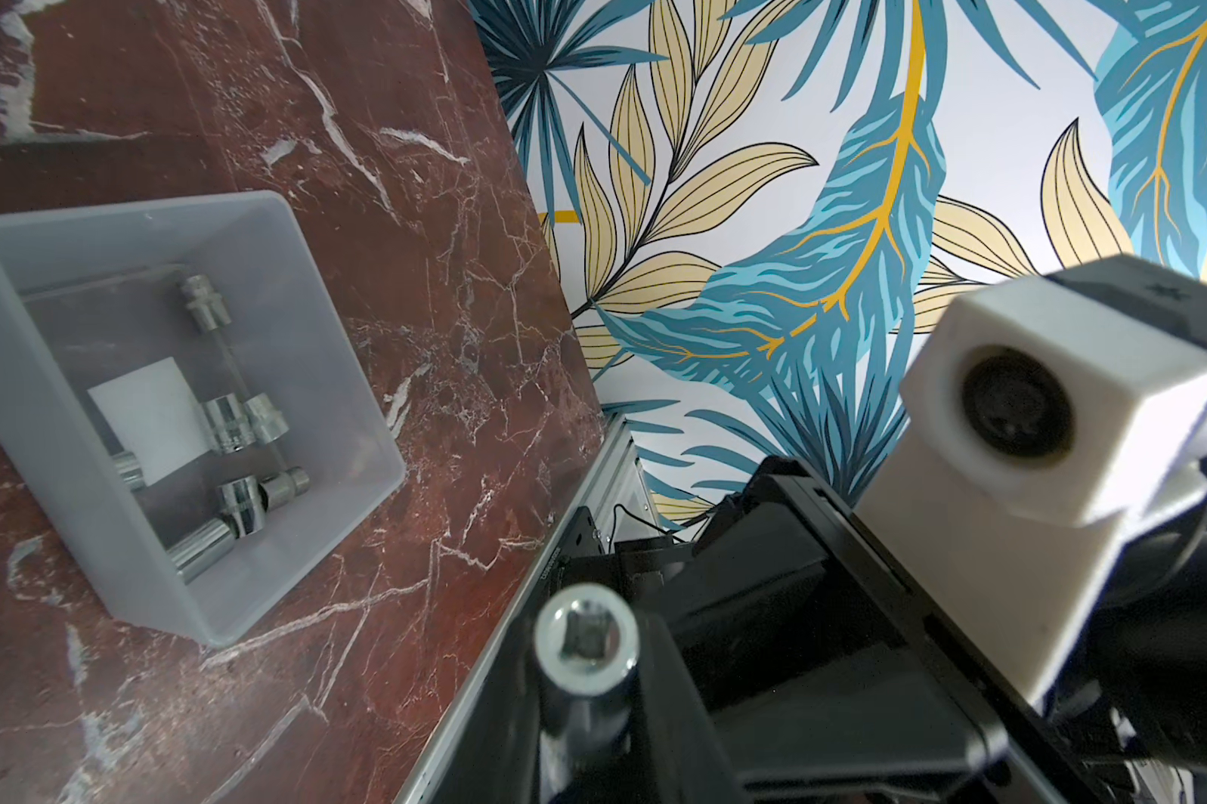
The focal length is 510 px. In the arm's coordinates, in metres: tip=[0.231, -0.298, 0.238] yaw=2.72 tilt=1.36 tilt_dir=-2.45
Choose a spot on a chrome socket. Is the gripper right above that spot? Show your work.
Chrome socket: at (586, 638)
Going straight down, the gripper lands at: (6, 677)
Error right in the image ≈ -0.013 m, ignoring height (the point only appears right of the landing spot because of the viewpoint)
Error up in the image ≈ -0.001 m
Image right, in the arm's axes = (cos(yaw), sin(yaw)) = (cos(2.72), sin(2.72)) = (-0.912, 0.409)
Image up, in the arm's axes = (-sin(yaw), cos(yaw)) = (-0.409, -0.912)
Move = error right × image right + error up × image up = -0.013 × (-0.912, 0.409) + (-0.001) × (-0.409, -0.912) = (0.012, -0.004) m
Target = tip + move = (0.231, -0.298) + (0.012, -0.004) = (0.243, -0.302) m
Distance to move = √(0.012² + (-0.004)²) = 0.013 m
Lined up (within 0.02 m)? 0.013 < 0.02, so yes
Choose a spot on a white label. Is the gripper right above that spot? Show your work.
White label: at (146, 403)
Going straight down, the gripper lands at: (6, 677)
Error right in the image ≈ -0.003 m
Error up in the image ≈ 0.099 m
Image right, in the arm's axes = (cos(yaw), sin(yaw)) = (cos(2.72), sin(2.72)) = (-0.912, 0.409)
Image up, in the arm's axes = (-sin(yaw), cos(yaw)) = (-0.409, -0.912)
Move = error right × image right + error up × image up = -0.003 × (-0.912, 0.409) + 0.099 × (-0.409, -0.912) = (-0.038, -0.092) m
Target = tip + move = (0.231, -0.298) + (-0.038, -0.092) = (0.193, -0.390) m
Distance to move = √((-0.038)² + (-0.092)²) = 0.100 m
Lined up (within 0.02 m)? 0.100 ≥ 0.02, so no
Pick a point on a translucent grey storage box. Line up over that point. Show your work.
Translucent grey storage box: at (322, 336)
Going straight down, the gripper lands at: (6, 677)
Error right in the image ≈ 0.031 m
Error up in the image ≈ 0.137 m
Image right, in the arm's axes = (cos(yaw), sin(yaw)) = (cos(2.72), sin(2.72)) = (-0.912, 0.409)
Image up, in the arm's axes = (-sin(yaw), cos(yaw)) = (-0.409, -0.912)
Move = error right × image right + error up × image up = 0.031 × (-0.912, 0.409) + 0.137 × (-0.409, -0.912) = (-0.084, -0.112) m
Target = tip + move = (0.231, -0.298) + (-0.084, -0.112) = (0.147, -0.410) m
Distance to move = √((-0.084)² + (-0.112)²) = 0.140 m
Lined up before the move (within 0.02 m)? 0.140 ≥ 0.02, so no
